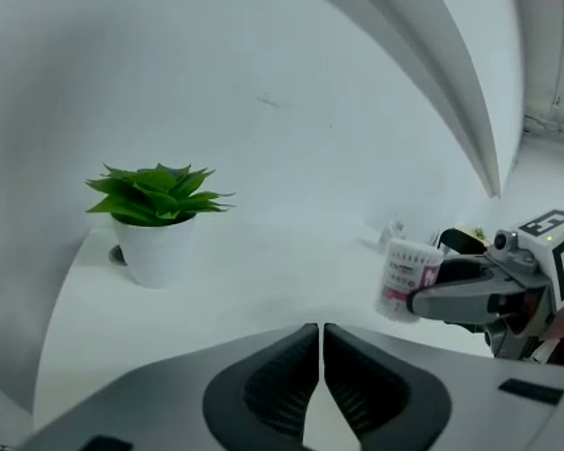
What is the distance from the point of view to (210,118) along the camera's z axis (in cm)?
34.4

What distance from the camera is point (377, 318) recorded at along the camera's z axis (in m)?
0.283

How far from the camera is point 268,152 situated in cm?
42.6

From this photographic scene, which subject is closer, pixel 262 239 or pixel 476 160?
pixel 262 239

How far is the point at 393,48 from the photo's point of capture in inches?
16.53

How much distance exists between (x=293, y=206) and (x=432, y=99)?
0.751m

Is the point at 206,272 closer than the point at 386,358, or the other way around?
the point at 386,358

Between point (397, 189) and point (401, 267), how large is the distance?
2.302ft

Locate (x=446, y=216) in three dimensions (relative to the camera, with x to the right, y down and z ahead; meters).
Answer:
(1.266, -0.068, 1.232)

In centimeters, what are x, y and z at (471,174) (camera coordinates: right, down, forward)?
(159.2, -44.8, 121.4)

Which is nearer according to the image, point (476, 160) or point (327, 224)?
point (327, 224)

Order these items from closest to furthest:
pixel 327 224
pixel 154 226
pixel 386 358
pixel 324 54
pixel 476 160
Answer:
pixel 386 358 → pixel 154 226 → pixel 324 54 → pixel 327 224 → pixel 476 160

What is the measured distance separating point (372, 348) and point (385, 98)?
67.2cm

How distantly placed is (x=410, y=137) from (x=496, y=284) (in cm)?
72.0

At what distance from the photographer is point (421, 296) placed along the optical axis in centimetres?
13.6

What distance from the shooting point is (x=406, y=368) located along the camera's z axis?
5.4 cm

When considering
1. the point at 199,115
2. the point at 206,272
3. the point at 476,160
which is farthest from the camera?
the point at 476,160

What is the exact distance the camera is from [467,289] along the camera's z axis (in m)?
0.117

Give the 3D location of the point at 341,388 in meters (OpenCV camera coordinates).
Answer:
(0.027, 0.083, 0.081)

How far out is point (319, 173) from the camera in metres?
0.513

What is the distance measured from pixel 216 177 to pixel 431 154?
0.938 meters

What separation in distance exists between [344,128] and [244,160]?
28.3 cm

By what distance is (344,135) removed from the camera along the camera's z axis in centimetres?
49.4
